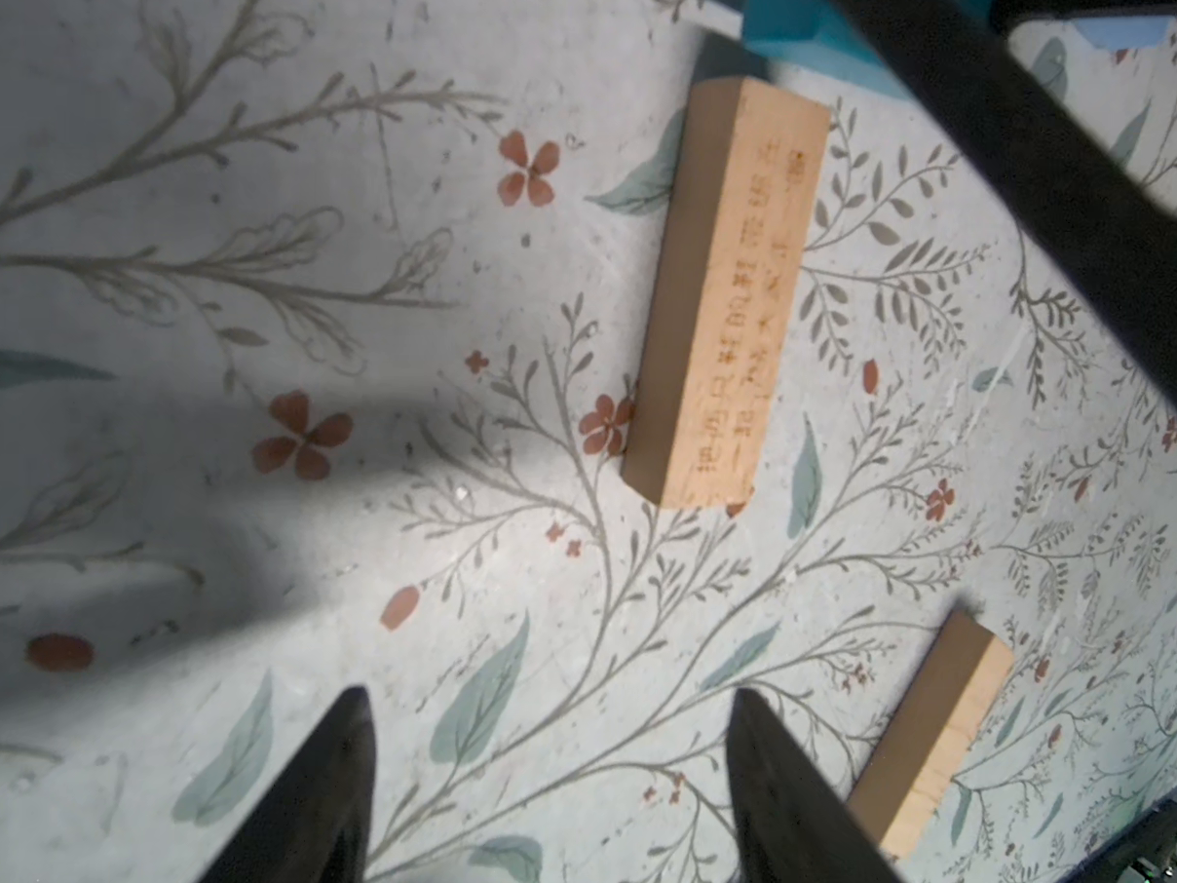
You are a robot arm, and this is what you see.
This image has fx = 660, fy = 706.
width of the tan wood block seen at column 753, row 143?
It's about 2.7 centimeters across.
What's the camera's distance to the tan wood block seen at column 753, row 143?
It's roughly 11.4 centimeters from the lens.
